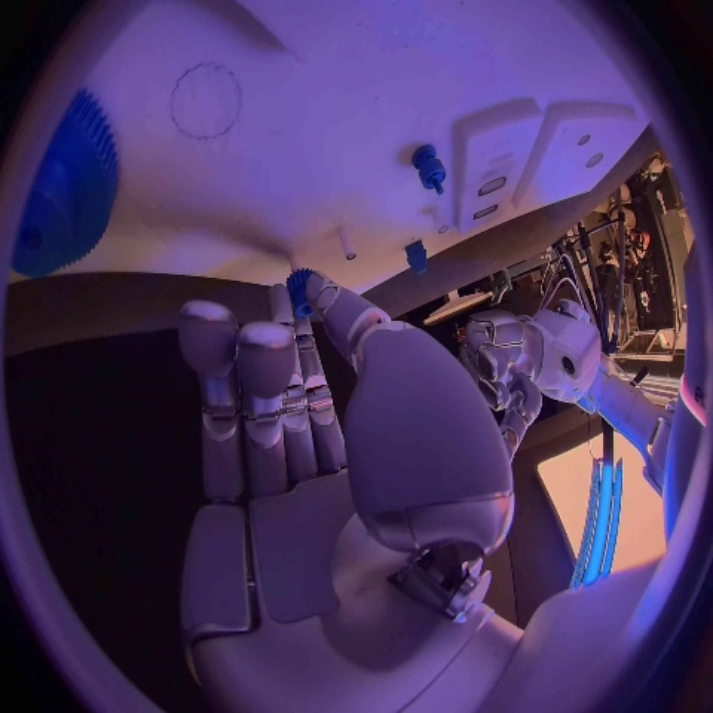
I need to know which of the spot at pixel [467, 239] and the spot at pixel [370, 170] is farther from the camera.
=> the spot at pixel [467, 239]
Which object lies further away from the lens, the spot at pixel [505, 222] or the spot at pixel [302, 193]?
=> the spot at pixel [505, 222]
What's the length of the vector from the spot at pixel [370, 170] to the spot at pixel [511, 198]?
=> 14 centimetres
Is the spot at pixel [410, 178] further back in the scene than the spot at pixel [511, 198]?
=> no
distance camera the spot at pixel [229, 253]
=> 10 centimetres
